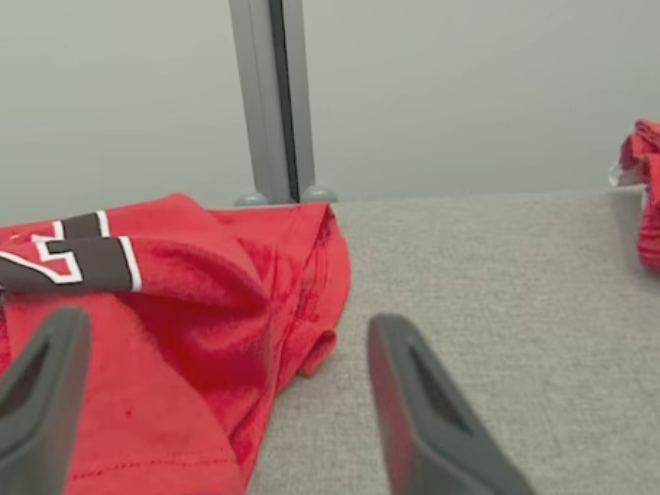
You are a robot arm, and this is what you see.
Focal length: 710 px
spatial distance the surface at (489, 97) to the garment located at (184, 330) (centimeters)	51.6
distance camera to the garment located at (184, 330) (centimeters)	23.3
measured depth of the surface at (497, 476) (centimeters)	8.0
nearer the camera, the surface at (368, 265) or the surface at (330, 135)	surface at (368, 265)
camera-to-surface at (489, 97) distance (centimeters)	68.3
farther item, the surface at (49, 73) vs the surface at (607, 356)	surface at (49, 73)
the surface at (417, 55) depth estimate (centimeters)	67.0
